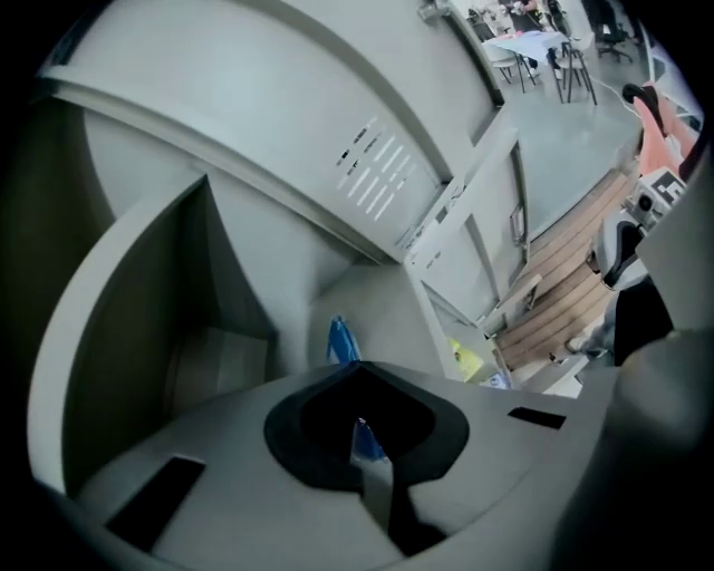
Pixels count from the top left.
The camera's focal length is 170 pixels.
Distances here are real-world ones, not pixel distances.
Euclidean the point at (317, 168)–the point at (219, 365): 42.9 centimeters
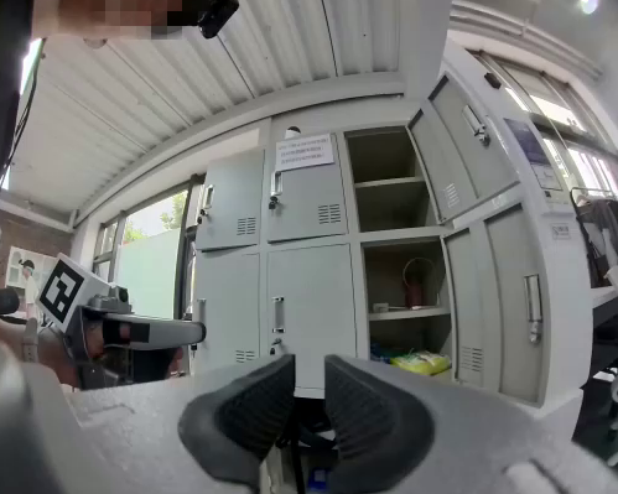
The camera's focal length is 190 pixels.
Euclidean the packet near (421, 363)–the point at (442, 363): 8.0 centimeters
